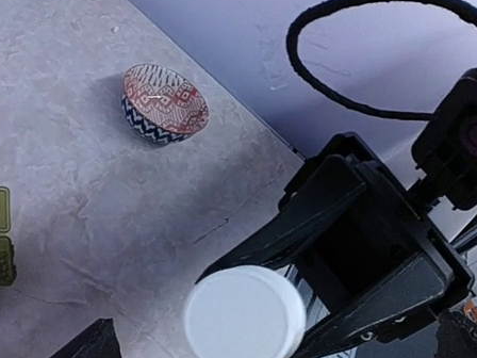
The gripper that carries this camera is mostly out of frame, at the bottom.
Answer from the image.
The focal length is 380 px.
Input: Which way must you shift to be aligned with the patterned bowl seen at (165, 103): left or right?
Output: Pretty sure it's left.
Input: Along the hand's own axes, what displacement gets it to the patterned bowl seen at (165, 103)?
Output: It's 14.4 cm to the left, 6.6 cm down and 40.7 cm forward in the gripper's frame.
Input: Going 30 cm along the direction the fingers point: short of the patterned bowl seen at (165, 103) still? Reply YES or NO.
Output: YES
